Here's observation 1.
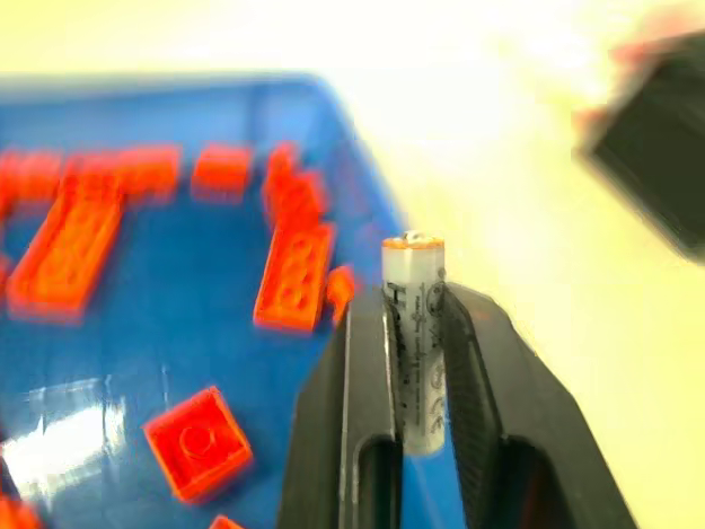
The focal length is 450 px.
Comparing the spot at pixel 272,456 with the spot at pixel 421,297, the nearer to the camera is the spot at pixel 421,297.
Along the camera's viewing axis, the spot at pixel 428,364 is 3.7 inches out.
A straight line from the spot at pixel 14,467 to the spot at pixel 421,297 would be 7.3 inches long.
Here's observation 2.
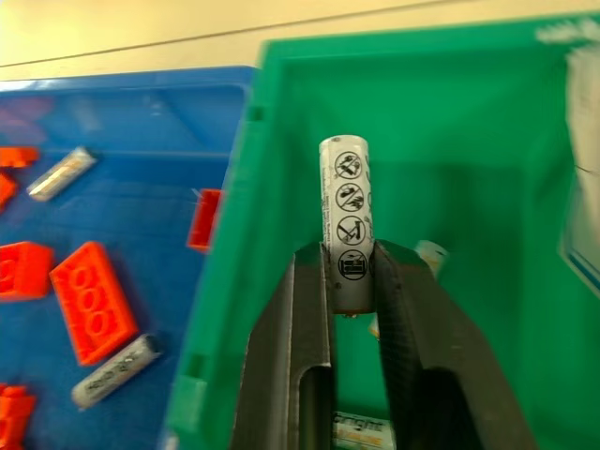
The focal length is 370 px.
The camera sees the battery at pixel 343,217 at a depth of 3.7 inches.
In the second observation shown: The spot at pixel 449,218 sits 7.0 inches from the camera.
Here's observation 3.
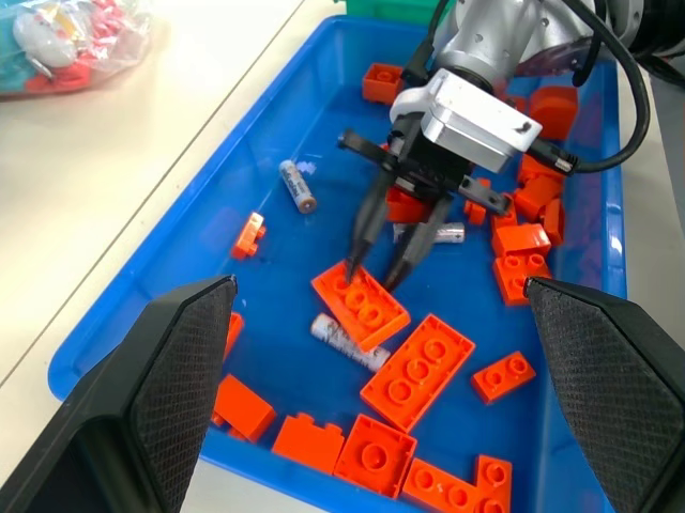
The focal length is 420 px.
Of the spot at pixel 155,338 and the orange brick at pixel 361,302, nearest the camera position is the spot at pixel 155,338.
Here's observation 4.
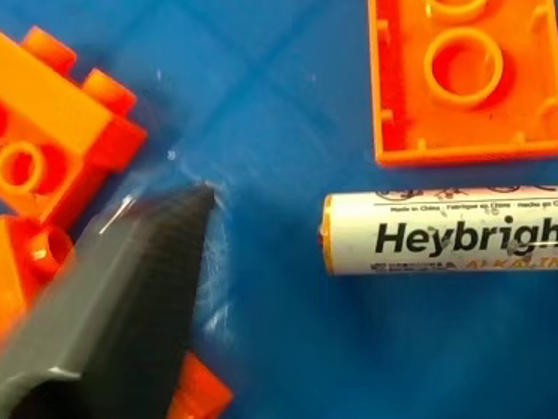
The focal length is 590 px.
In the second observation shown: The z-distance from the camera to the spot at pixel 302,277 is 3.0 inches.
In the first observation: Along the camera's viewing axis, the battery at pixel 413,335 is 3.7 inches out.
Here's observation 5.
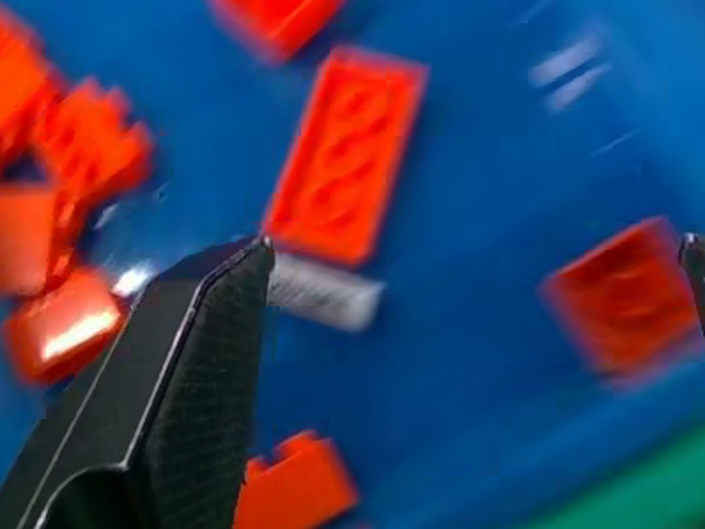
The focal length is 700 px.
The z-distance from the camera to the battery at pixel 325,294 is 7.8 inches.
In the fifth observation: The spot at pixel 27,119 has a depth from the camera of 8.4 inches.
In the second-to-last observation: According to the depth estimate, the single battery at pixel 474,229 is 3.6 inches from the camera.
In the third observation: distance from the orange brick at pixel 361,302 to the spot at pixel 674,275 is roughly 8.1 inches
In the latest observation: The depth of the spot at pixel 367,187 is 8.0 inches.
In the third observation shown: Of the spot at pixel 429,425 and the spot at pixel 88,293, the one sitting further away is the spot at pixel 88,293.
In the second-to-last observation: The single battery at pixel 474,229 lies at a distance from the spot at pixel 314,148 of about 1.4 inches.
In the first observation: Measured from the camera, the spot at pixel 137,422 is 7.5 inches away.
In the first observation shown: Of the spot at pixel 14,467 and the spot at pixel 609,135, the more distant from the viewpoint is the spot at pixel 609,135.
